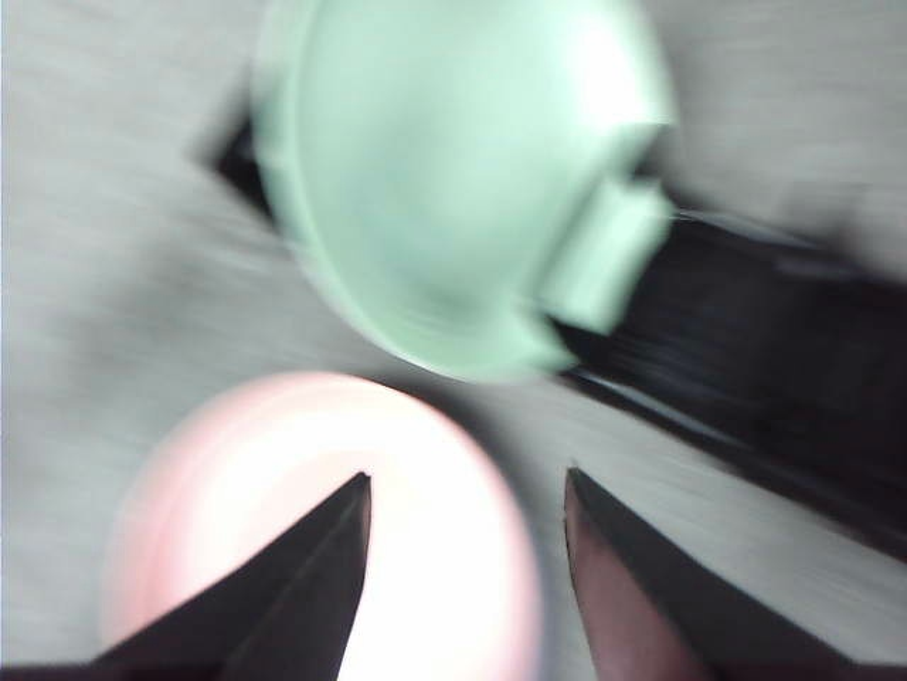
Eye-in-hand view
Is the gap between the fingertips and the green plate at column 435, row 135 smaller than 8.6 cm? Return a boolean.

False

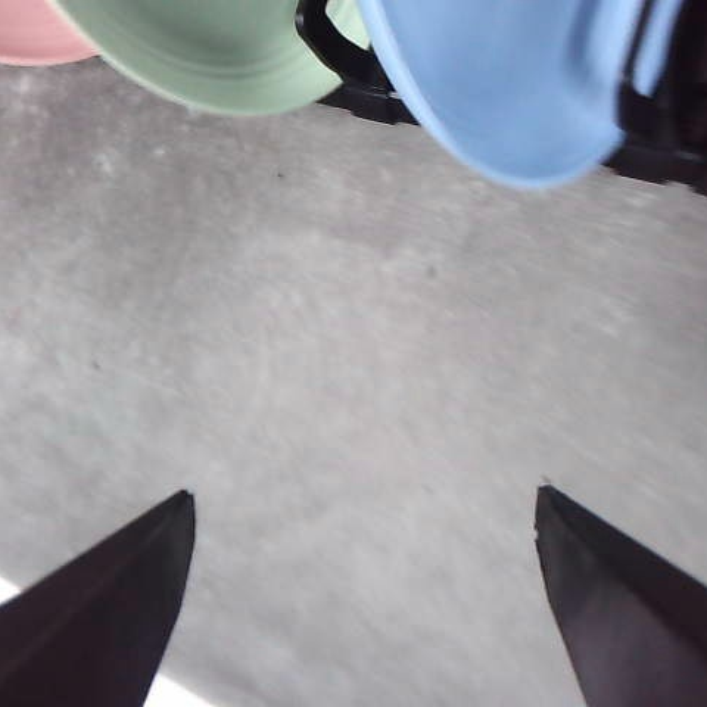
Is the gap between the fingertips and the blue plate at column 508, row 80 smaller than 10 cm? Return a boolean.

False

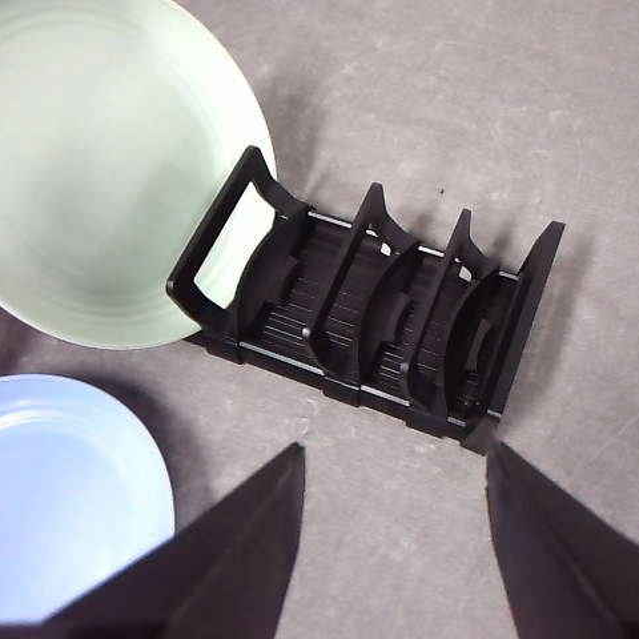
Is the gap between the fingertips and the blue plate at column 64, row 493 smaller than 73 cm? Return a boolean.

True

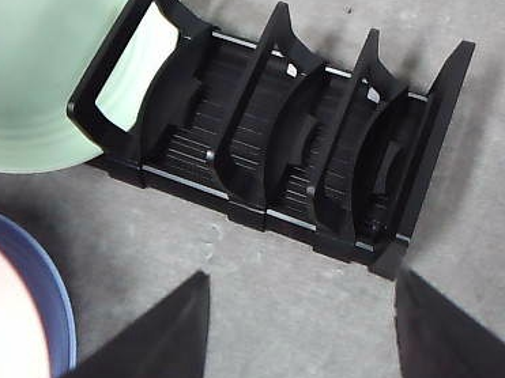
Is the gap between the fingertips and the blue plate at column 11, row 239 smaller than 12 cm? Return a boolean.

False

